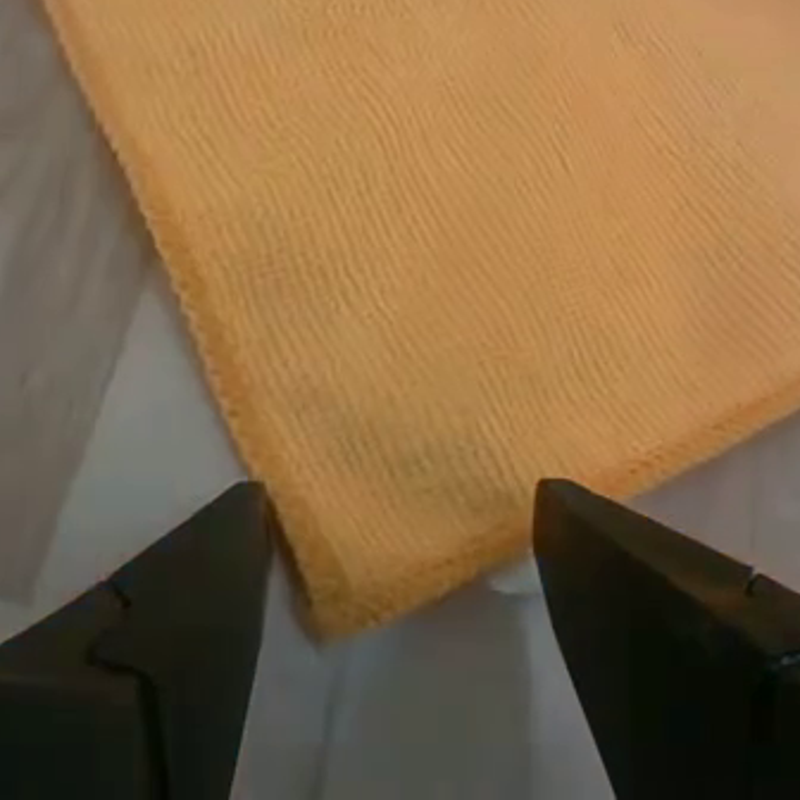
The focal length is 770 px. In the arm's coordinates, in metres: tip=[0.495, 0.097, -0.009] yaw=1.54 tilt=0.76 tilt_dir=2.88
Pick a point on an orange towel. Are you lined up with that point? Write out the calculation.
Orange towel: at (575, 189)
Where the gripper would land if it went straight down: (390, 509)
Error right in the picture ≈ 0.034 m
Error up in the picture ≈ 0.058 m
Picture right, in the arm's axes = (cos(yaw), sin(yaw)) = (cos(1.54), sin(1.54)) = (0.031, 1.000)
Picture up, in the arm's axes = (-sin(yaw), cos(yaw)) = (-1.000, 0.031)
Move = error right · picture right + error up · picture up = 0.034 · (0.031, 1.000) + 0.058 · (-1.000, 0.031) = (-0.057, 0.036) m
Target = tip + move = (0.495, 0.097) + (-0.057, 0.036) = (0.438, 0.133) m
Distance to move = √((-0.057)² + 0.036²) = 0.067 m
Lined up (within 0.02 m)? 0.067 ≥ 0.02, so no
